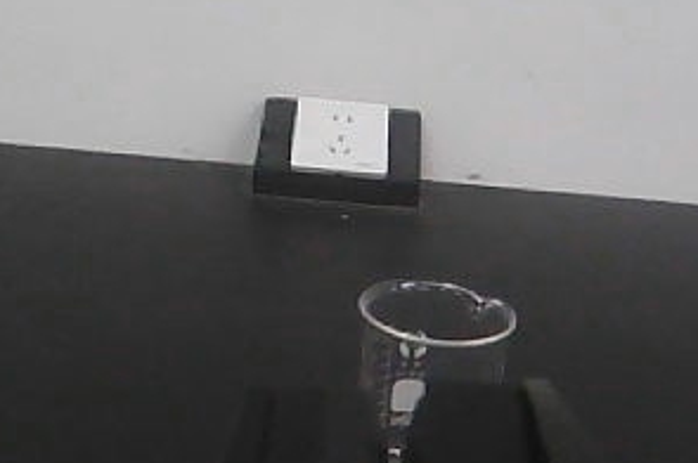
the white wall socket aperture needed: 8.3 cm
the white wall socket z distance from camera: 102.5 cm
